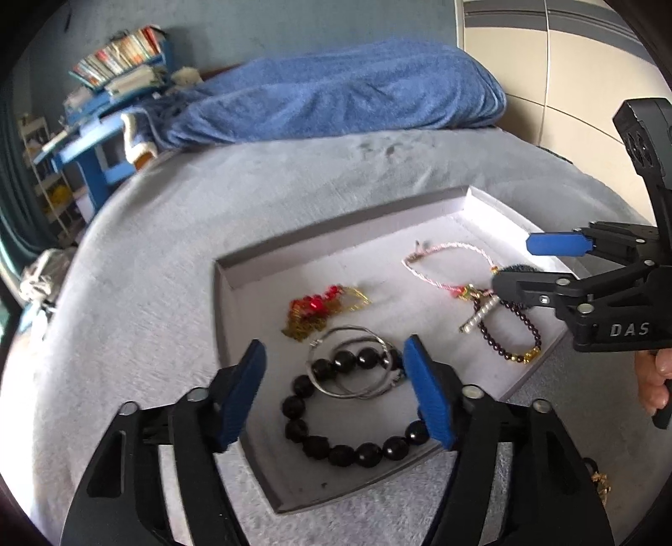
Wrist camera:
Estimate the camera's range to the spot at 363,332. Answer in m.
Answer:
Close to 0.181m.
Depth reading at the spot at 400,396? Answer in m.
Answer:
0.142m or so.
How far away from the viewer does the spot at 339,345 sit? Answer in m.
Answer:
Estimated at 0.173m.
